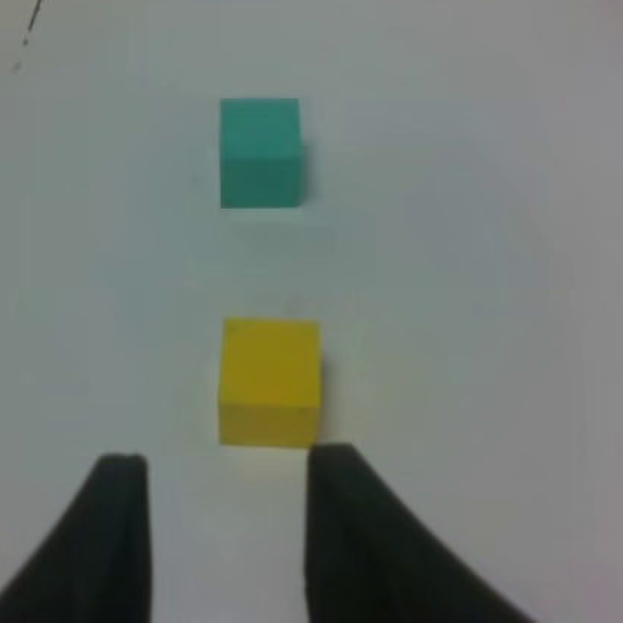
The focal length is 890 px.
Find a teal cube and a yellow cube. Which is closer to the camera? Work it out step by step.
Teal cube: pixel (260, 152), depth ≈ 41.2 cm
Yellow cube: pixel (270, 382), depth ≈ 34.2 cm
Depths: 34.2 < 41.2
Answer: yellow cube
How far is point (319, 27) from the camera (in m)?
0.519
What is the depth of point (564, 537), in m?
0.330
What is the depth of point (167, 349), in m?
0.387
